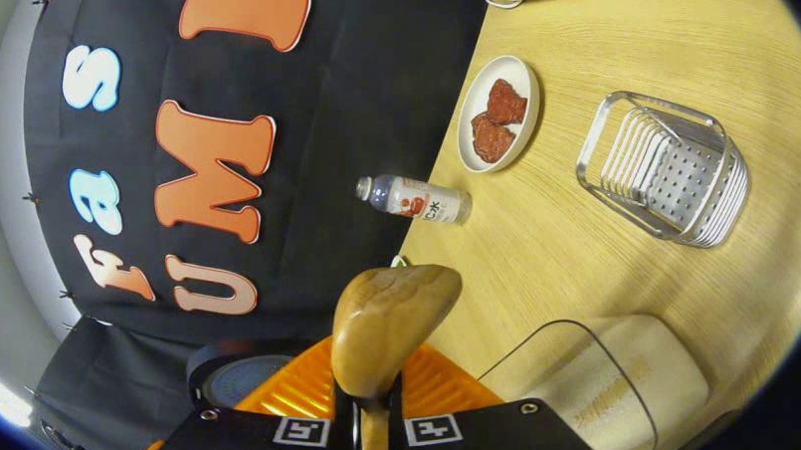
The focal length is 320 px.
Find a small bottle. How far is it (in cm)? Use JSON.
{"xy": [416, 199], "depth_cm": 48.3}
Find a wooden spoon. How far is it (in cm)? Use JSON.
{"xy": [392, 322], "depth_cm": 8.3}
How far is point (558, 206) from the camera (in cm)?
30.8
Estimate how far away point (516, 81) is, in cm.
41.2
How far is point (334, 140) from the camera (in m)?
0.715
